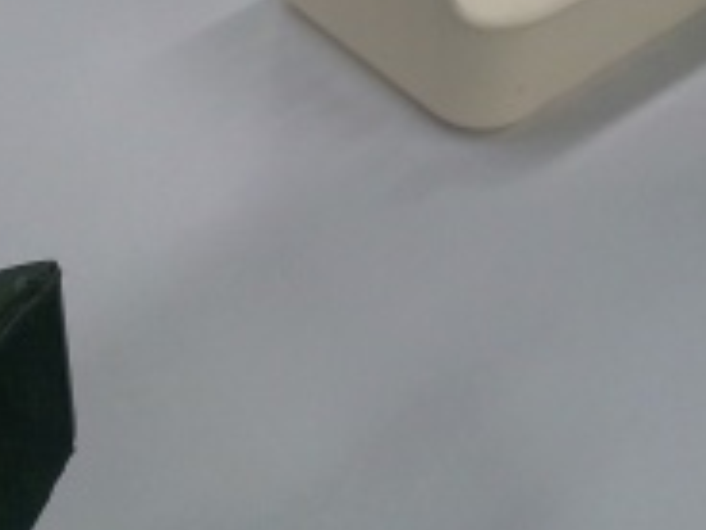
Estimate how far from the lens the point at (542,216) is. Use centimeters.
Somewhere near 25.2 centimeters.
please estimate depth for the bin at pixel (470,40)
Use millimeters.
I'd say 236 millimeters.
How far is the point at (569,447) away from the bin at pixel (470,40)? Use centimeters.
Close to 11.4 centimeters.
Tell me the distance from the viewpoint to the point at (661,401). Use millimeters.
Looks like 211 millimeters.
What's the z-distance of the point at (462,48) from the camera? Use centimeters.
Approximately 24.1 centimeters.
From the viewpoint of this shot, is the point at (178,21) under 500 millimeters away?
yes
